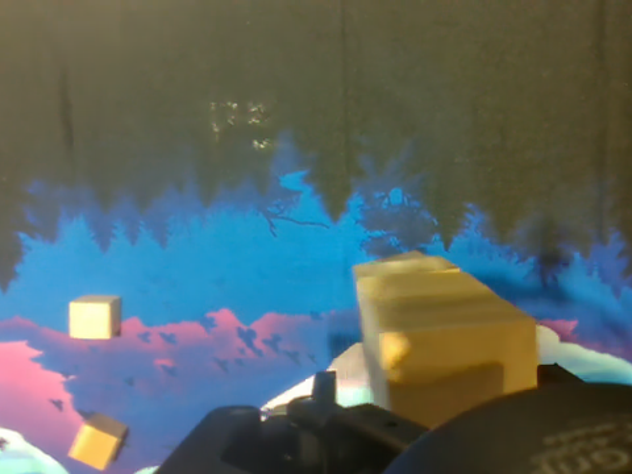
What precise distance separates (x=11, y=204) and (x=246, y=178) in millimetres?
194

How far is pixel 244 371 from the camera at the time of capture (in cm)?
51.5

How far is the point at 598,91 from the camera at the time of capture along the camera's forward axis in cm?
50.0

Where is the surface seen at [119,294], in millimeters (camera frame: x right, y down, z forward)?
(-166, 48, 508)

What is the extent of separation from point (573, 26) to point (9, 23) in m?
0.461

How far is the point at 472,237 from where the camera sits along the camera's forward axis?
50.8 cm

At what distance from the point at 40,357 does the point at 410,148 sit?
35.9 centimetres

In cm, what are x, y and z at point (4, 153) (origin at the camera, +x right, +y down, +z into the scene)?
(-25.4, -6.8, 49.7)

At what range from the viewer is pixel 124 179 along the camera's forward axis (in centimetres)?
50.0

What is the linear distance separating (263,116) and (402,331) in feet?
1.057

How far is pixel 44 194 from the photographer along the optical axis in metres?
0.500

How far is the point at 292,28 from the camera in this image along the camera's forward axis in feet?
1.615

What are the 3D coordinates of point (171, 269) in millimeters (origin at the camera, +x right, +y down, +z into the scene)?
(-122, 27, 508)

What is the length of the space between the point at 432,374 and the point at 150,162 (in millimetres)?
355

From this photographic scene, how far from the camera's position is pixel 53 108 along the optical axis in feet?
1.621

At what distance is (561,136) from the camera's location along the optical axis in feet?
1.649

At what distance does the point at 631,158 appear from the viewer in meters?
0.505

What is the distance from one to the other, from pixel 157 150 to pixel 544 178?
328 millimetres
